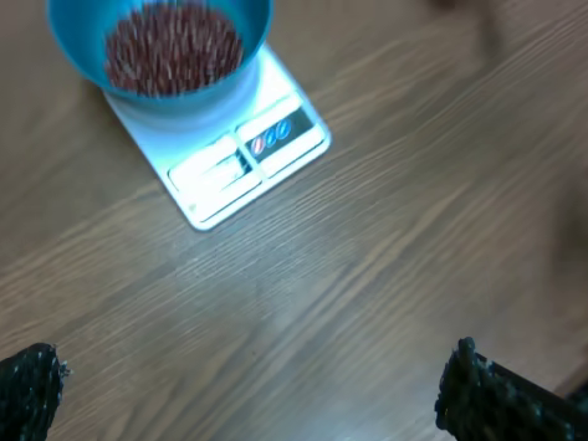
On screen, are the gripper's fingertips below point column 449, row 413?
No.
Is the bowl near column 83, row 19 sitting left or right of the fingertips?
Left.
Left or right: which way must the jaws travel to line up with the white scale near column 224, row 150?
Left.
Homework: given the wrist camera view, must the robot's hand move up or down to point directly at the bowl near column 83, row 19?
Up.
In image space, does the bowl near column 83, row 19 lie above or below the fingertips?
Above.
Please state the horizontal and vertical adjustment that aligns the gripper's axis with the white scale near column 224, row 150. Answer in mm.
30 mm to the left and 29 mm down.
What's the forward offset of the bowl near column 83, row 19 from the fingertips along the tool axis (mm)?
303 mm.
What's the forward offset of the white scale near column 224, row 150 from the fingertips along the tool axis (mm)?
288 mm.
